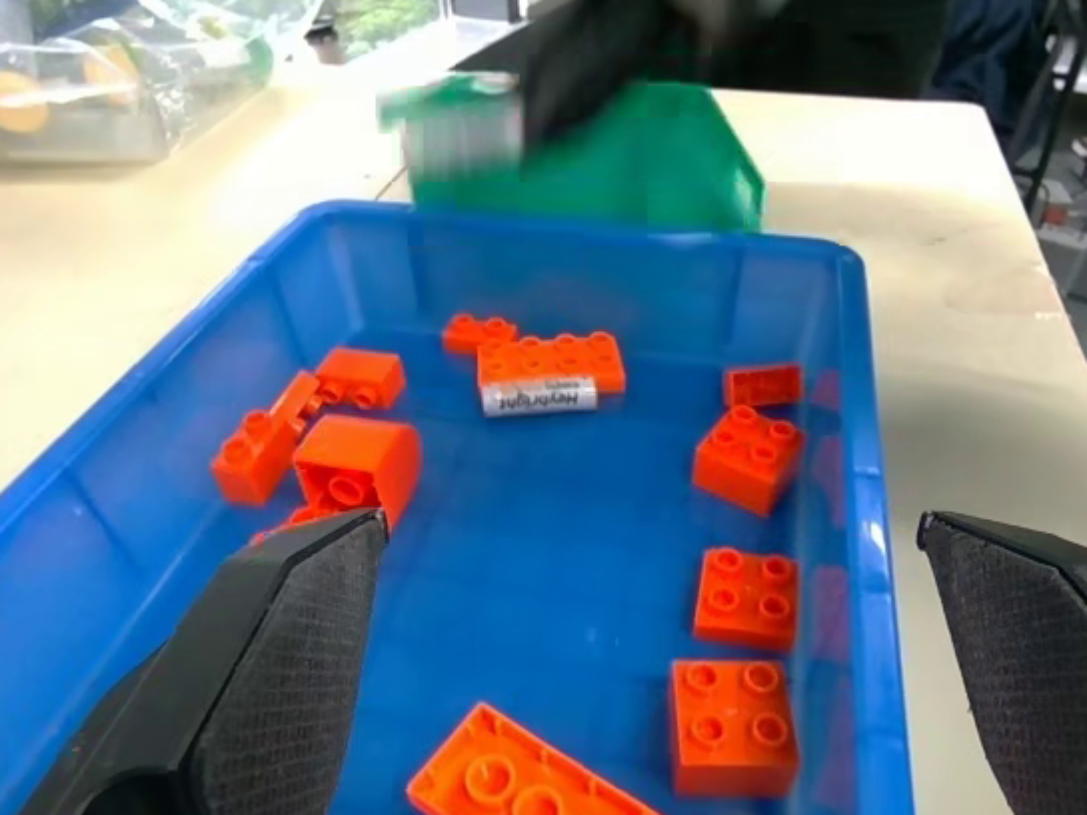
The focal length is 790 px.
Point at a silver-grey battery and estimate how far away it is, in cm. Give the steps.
Pixel: (568, 394)
Endpoints: (482, 400), (595, 392)
Apparent span = sqrt((595 - 482)**2 + (400 - 392)**2) = 113 px
Real span ~ 4.4 cm
Distance = focal length * real span / apparent span = 790 * 4.4 / 113 = 30.8 cm
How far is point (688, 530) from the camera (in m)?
0.266
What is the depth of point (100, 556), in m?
0.226
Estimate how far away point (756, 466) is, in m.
0.263
